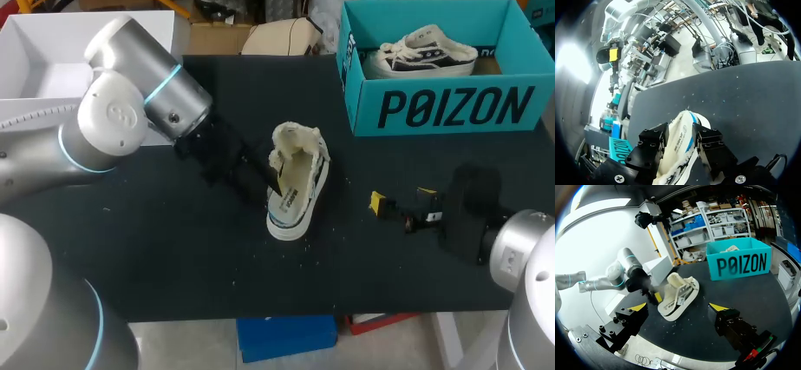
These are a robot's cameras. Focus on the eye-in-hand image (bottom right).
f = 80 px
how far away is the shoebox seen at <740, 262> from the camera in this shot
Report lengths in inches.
Somewhere near 12.3 in.
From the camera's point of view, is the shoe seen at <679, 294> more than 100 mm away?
Yes.
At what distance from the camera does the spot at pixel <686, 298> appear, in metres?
0.351 m.
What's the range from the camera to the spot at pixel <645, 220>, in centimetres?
Roughly 124.2 cm from the viewpoint.
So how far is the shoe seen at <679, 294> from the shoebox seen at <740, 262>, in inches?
~13.0 in
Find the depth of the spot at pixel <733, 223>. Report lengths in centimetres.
Maybe 150.6 cm.
